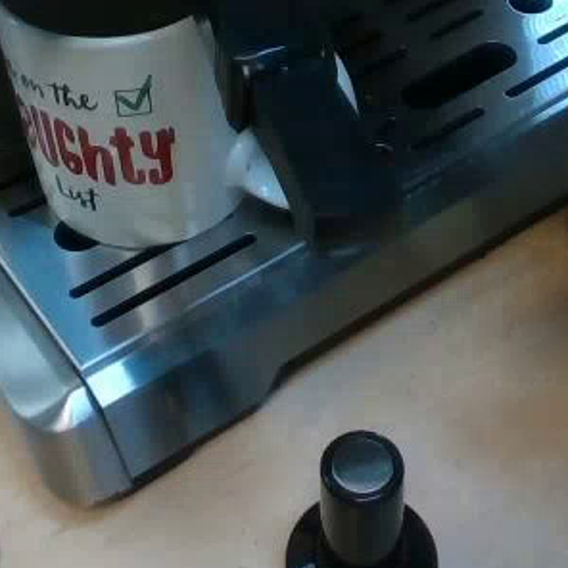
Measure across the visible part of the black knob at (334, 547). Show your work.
Physical size ≈ 4.6 cm
Edge pixels: (287, 565), (418, 516)
Size in pixels = sqrt((418 - 287)^2 + (565 - 516)^2) = 140 px
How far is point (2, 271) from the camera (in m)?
0.406
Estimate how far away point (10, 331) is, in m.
0.390
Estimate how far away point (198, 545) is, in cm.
39.3
